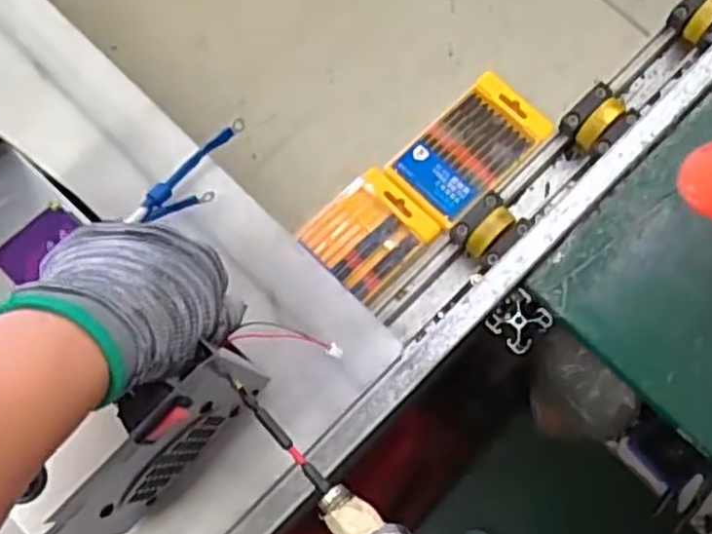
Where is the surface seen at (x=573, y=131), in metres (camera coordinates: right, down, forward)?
(0.188, -0.118, 0.642)

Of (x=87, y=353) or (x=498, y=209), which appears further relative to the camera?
(x=498, y=209)

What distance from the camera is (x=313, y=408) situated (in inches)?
22.33

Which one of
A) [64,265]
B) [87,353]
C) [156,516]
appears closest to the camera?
[87,353]

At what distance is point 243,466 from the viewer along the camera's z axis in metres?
0.570

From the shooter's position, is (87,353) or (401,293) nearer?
(87,353)

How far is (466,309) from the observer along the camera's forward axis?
0.574 metres

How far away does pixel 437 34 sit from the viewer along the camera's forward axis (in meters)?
0.740

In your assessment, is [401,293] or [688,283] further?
[401,293]

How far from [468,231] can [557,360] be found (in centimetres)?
37.2

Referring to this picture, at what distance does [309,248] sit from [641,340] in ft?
0.929

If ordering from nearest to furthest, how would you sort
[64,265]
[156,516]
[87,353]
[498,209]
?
[87,353] → [64,265] → [156,516] → [498,209]

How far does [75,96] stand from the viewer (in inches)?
26.11

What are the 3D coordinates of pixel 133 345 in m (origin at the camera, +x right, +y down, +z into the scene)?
(-0.100, 0.036, 0.347)

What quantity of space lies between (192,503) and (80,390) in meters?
0.267

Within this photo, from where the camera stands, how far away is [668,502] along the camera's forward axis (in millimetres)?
1126

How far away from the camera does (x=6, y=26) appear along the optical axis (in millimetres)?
680

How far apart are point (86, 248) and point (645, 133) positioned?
437 mm

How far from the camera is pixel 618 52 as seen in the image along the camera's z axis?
0.706m

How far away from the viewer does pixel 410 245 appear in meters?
0.664

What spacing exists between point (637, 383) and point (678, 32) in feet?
1.080

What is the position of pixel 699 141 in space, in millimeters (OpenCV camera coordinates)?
(295, -107, 628)

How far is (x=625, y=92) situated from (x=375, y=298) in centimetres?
30.6
